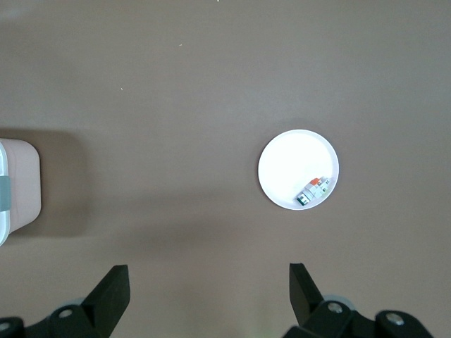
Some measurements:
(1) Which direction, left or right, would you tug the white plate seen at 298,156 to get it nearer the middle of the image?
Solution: left
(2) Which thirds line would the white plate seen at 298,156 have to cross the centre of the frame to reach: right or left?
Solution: left
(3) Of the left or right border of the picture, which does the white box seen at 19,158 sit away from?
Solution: right
